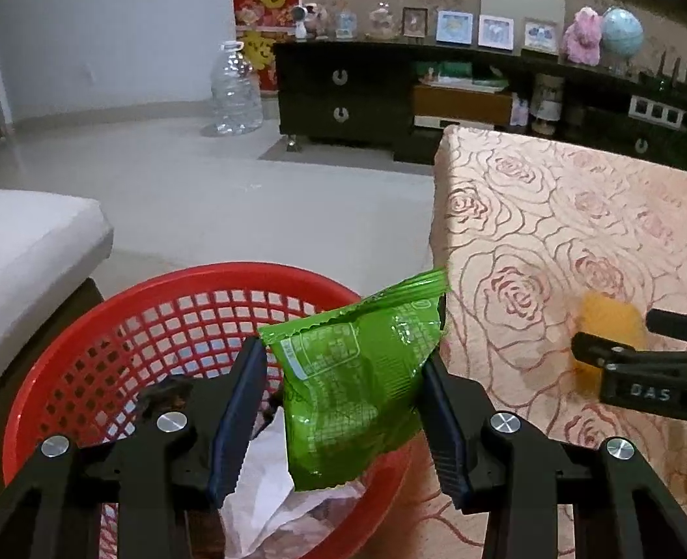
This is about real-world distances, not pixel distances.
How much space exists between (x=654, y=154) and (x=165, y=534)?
1592 millimetres

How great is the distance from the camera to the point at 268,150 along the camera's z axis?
5.136ft

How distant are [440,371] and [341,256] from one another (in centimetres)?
93.7

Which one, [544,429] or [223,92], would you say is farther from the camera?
[223,92]

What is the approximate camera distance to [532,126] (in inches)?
55.47

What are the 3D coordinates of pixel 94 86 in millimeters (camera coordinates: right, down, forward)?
(-1628, -1230, 2036)

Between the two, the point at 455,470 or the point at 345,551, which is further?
the point at 345,551

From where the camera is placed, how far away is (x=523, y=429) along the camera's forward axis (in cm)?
7.7

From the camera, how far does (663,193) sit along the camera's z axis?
1.507 feet

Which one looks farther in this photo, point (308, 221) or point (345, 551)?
point (308, 221)

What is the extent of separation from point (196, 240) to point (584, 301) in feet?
3.38

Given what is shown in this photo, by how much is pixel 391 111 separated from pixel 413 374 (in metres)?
1.39

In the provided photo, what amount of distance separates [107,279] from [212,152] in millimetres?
818

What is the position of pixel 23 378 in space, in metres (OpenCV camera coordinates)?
(-0.369, 0.124, 0.348)

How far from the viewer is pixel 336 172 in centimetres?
139.3

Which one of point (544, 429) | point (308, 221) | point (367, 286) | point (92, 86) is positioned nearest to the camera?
point (544, 429)

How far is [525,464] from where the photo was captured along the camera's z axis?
0.07 metres

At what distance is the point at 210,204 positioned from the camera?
4.105ft

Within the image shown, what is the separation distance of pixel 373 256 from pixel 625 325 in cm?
79.7

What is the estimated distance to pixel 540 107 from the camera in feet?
4.35

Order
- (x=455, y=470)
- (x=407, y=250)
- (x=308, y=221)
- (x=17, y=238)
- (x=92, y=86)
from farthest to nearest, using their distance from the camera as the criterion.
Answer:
(x=92, y=86) > (x=308, y=221) > (x=407, y=250) > (x=17, y=238) > (x=455, y=470)

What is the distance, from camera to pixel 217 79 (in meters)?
1.61

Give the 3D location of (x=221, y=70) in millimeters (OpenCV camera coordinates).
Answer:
(-551, -939, 1585)
